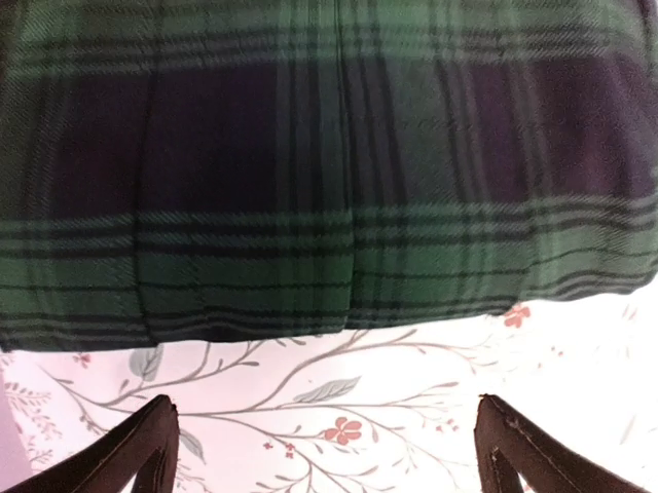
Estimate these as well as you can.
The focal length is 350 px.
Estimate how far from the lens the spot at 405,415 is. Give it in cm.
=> Around 13.8 centimetres.
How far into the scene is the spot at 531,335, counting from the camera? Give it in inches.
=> About 5.4 inches.
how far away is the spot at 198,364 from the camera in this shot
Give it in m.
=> 0.134 metres, roughly.
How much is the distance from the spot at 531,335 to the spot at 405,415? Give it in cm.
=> roughly 6.7 centimetres
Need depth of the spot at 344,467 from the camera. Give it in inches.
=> It's 5.5 inches away.
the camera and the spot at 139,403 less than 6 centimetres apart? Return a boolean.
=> false
